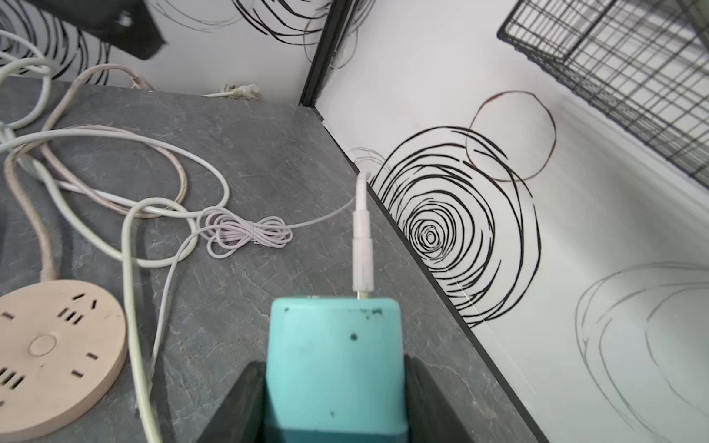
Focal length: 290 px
The distance between the camera and the teal charger at (332, 346) comes out to 8.5 cm.
As the crow flies, point (212, 36) to the teal charger at (332, 346) is 60.8 cm.
From where the picture was taken, point (96, 78) is about 42.5 cm away.
From point (453, 414) to point (1, 128) it is 47.8 cm.
Point (453, 414) appears at a camera distance of 7.3 cm.
From the viewpoint of this photo, point (155, 133) is 40.3 cm away.
